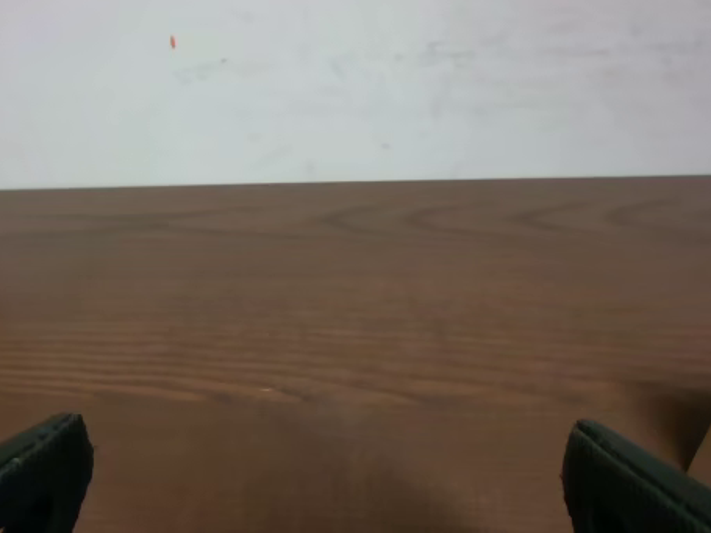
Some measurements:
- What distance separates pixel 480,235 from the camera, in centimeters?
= 50
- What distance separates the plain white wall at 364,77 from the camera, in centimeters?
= 54
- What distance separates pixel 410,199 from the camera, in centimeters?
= 57
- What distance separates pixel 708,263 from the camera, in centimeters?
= 45
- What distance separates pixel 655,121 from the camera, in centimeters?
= 56
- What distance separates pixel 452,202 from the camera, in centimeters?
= 56
